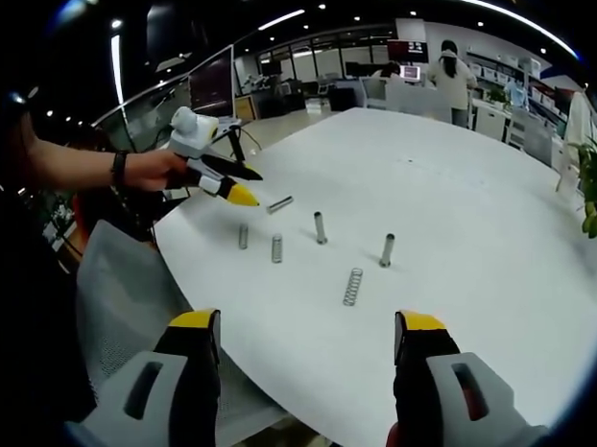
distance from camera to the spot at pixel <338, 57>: 4258 mm.
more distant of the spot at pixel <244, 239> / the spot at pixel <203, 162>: The spot at pixel <244, 239>.
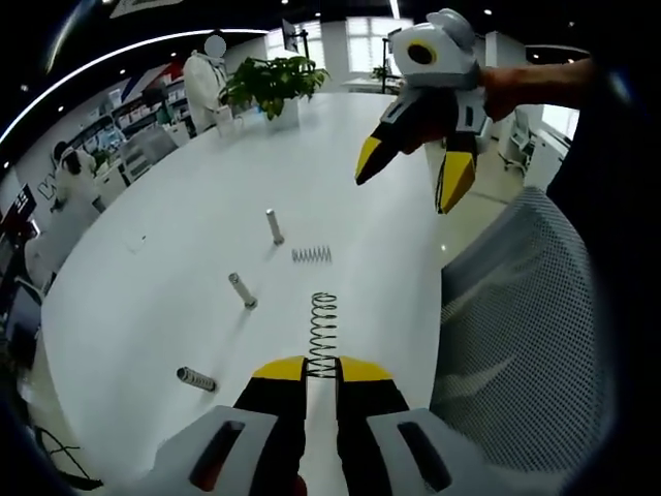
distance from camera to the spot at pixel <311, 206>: 377 mm.
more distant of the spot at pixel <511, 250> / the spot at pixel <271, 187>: The spot at pixel <271, 187>.
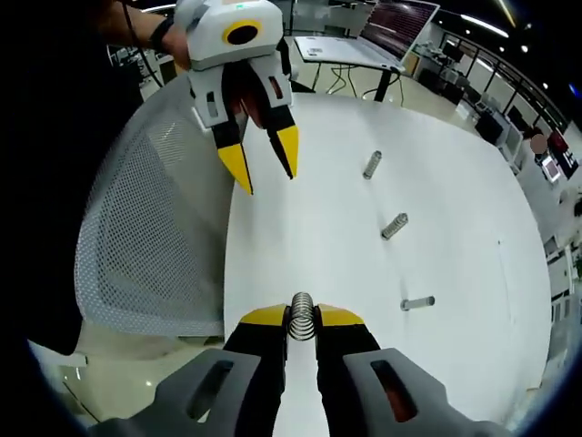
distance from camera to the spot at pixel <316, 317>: 96 mm.
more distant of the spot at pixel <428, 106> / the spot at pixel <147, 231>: The spot at pixel <428, 106>.
